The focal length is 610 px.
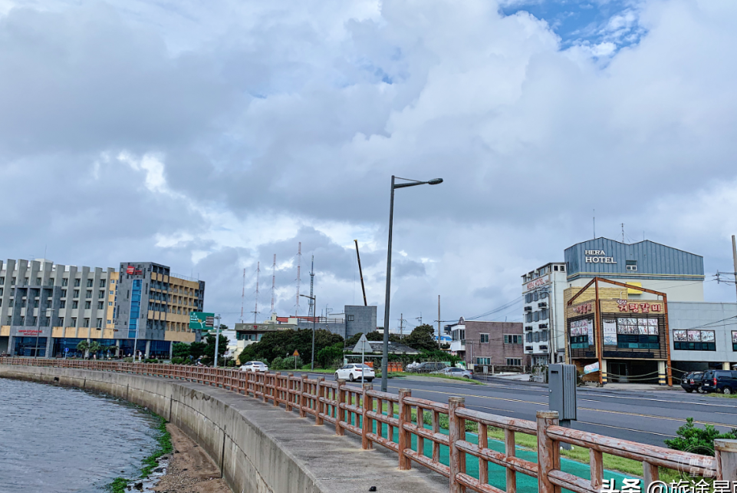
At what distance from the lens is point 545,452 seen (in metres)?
5.30

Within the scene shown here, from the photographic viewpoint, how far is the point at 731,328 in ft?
217

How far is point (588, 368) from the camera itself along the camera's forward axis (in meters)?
14.5

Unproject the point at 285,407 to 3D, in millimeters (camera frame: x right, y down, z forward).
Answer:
(-2482, 4812, 18187)

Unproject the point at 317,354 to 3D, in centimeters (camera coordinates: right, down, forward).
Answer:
(-632, 1343, 7565)

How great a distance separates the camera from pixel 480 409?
23638 millimetres

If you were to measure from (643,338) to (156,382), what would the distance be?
158ft

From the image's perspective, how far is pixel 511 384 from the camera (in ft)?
167

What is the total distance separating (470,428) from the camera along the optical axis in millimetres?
16492

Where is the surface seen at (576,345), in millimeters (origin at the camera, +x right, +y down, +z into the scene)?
(23021, 10949, 68086)

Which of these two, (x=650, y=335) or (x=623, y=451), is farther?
(x=650, y=335)

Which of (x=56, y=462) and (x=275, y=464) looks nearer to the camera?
(x=275, y=464)

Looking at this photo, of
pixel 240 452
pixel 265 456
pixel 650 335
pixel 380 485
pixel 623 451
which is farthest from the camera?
pixel 650 335

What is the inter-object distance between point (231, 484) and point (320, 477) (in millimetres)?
9210

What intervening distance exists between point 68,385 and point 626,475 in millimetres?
66003

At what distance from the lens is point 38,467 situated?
20.5 m

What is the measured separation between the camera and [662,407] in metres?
27.3

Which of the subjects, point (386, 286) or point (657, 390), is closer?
point (386, 286)

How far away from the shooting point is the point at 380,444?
32.6ft

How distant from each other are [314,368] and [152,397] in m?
28.6

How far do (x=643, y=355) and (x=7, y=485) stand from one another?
59.4 metres

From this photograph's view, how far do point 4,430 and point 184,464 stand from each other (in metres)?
13.7

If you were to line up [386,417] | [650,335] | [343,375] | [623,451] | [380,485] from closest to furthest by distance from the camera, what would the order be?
[623,451] → [380,485] → [386,417] → [343,375] → [650,335]
